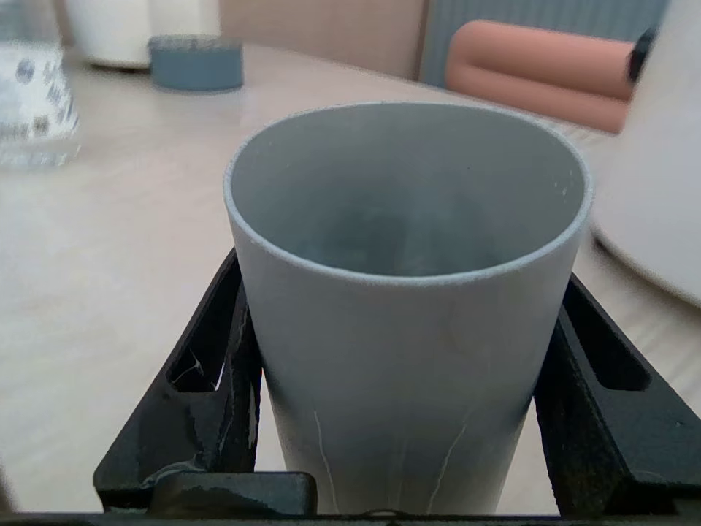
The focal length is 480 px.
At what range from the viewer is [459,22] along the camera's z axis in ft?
4.47

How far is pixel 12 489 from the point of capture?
0.14 metres

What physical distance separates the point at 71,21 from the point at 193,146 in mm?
434

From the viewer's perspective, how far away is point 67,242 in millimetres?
270

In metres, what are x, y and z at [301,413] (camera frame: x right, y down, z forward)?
(-0.010, 0.029, 0.091)

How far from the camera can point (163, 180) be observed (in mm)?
360

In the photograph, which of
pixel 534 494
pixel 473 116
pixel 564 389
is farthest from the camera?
pixel 534 494

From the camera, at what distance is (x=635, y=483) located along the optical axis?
0.216 ft

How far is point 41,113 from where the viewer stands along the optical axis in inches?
13.53

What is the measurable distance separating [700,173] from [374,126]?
0.20 m

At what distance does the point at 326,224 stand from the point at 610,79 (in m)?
1.19

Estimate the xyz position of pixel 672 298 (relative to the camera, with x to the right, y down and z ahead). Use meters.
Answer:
(0.186, 0.020, 0.273)

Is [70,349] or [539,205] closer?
[539,205]

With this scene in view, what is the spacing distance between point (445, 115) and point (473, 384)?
0.07 metres

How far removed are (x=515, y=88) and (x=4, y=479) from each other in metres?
1.33

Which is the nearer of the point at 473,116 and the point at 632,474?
the point at 632,474

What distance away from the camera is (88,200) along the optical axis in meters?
0.32

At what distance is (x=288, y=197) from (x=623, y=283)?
0.805ft

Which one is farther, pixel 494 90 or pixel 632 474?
pixel 494 90

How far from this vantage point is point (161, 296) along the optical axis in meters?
0.23

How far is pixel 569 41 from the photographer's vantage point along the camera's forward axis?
111.2cm

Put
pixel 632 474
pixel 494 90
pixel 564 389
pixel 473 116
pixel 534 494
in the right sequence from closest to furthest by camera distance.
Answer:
pixel 632 474 < pixel 564 389 < pixel 473 116 < pixel 534 494 < pixel 494 90

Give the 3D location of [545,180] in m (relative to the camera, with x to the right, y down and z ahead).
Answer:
(0.043, -0.018, 0.104)
